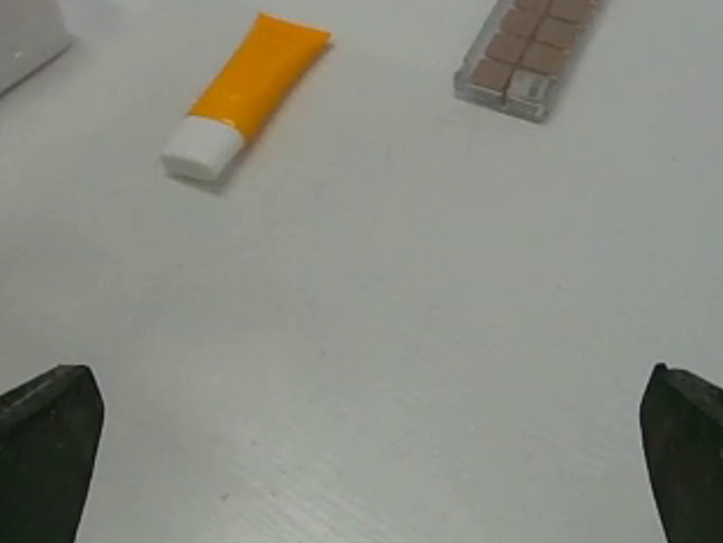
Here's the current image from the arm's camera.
Please report the distance between the lens and the loose orange tube @ x=246, y=98.
=> 45.9 centimeters
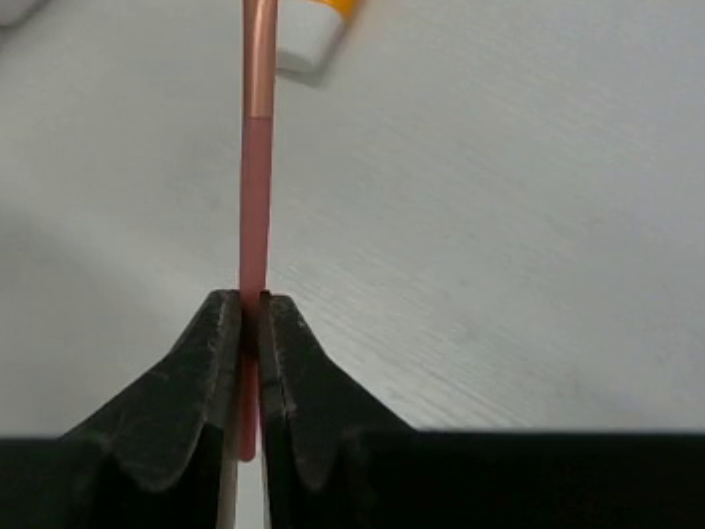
Please report the distance between the lens and the spot at pixel x=692, y=272.
=> 29.7 centimeters
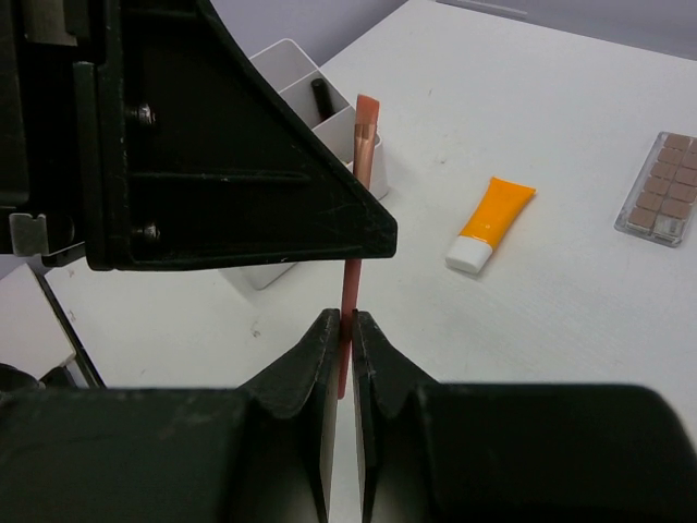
Please report the distance between the lens and the spot at pixel x=661, y=208.
=> 37.3 centimeters
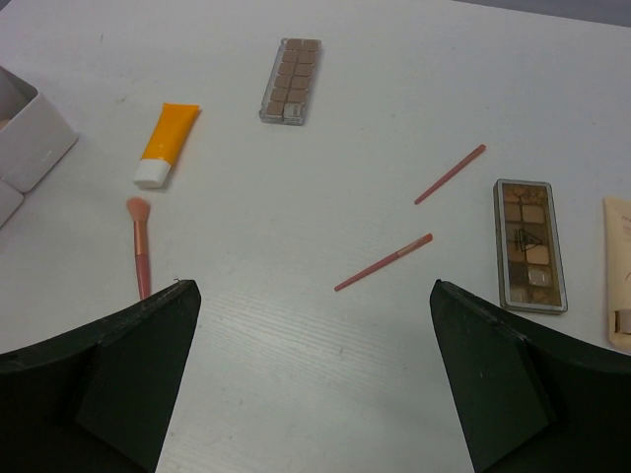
Please report the distance between the lens and the orange tube @ x=168, y=144.
=> 42.0 centimeters
